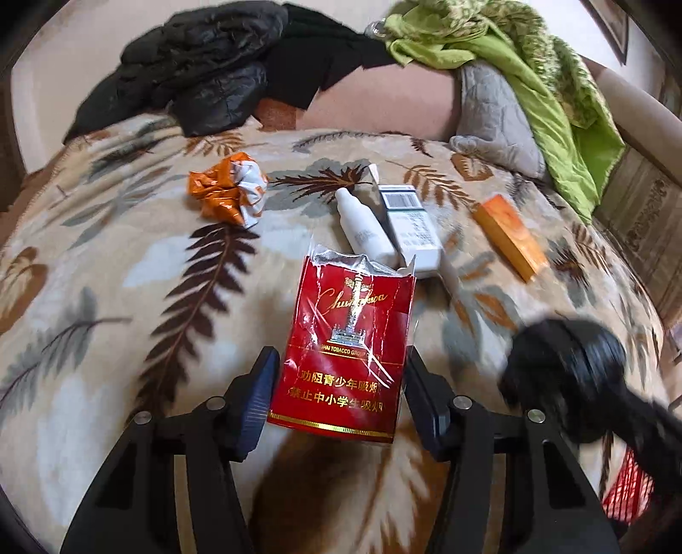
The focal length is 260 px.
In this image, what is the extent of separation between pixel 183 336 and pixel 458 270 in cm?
22.7

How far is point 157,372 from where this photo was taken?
12.3 cm

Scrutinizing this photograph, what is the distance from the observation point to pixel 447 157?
1.424 feet

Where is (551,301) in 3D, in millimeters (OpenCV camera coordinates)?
(234, 19, 219)

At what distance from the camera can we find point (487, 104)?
0.42 m

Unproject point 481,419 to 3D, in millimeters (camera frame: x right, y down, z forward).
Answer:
(43, 41, 63)

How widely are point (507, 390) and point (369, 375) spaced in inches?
2.60

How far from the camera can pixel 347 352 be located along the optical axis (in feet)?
0.34

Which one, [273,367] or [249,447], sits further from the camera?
[273,367]

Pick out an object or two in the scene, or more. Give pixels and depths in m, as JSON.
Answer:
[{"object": "blanket", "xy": [127, 298], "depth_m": 0.140}, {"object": "orange box", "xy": [510, 237], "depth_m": 0.232}, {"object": "white bottle", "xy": [363, 227], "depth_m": 0.201}, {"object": "crumpled orange wrapper", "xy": [228, 191], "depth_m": 0.195}, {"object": "white-and-blue carton", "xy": [411, 227], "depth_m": 0.194}, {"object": "torn red cigarette pack", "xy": [348, 357], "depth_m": 0.103}]

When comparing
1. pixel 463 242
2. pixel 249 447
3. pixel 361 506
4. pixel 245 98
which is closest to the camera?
pixel 249 447

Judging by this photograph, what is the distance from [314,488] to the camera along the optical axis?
100mm

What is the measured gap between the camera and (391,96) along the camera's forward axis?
1.490ft

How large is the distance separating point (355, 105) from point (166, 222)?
45.2 cm

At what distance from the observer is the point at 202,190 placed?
0.19m

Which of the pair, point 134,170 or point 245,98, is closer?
point 134,170

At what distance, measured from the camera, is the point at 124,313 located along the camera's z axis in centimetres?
13.5

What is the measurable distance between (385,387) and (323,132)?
45.4cm
